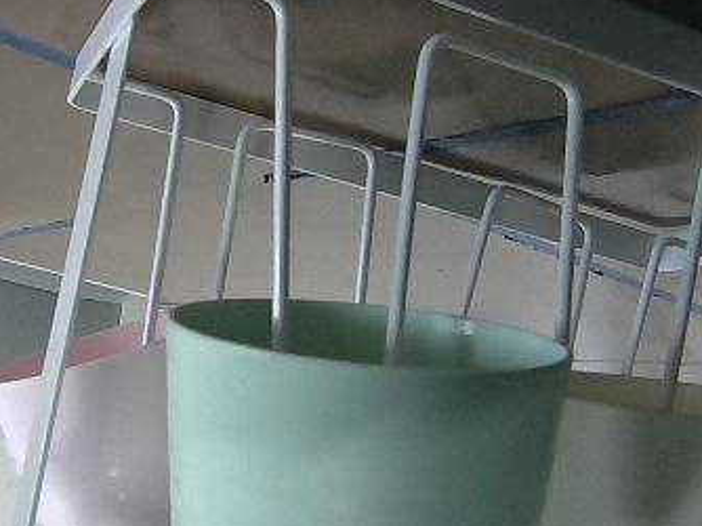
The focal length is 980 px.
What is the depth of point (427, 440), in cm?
14.9
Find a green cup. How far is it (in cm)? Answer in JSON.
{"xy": [356, 497], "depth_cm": 15.1}
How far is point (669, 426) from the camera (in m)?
0.18
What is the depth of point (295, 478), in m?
0.15
